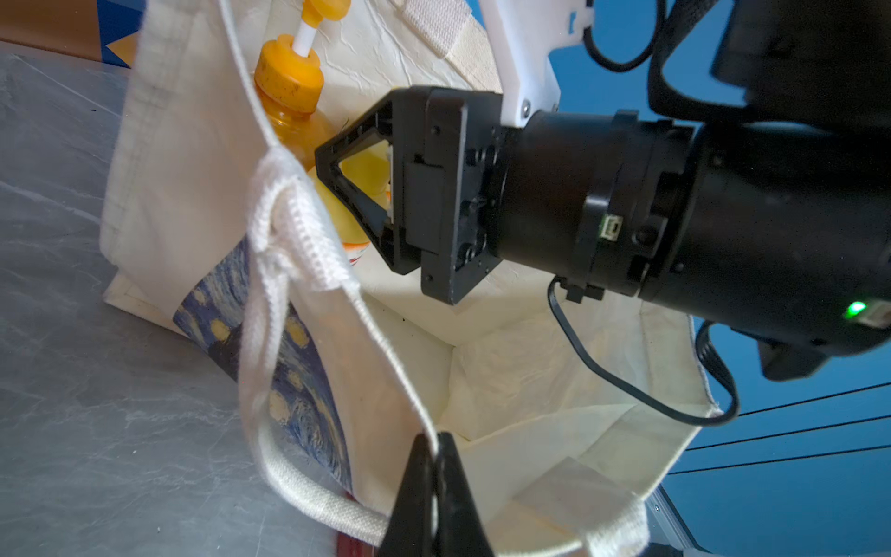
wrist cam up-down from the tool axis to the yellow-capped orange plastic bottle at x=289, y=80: up 0.099 metres
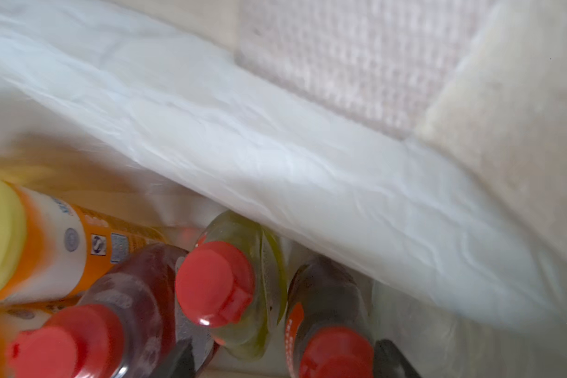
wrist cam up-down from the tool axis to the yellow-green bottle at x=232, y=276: up 0.015 metres
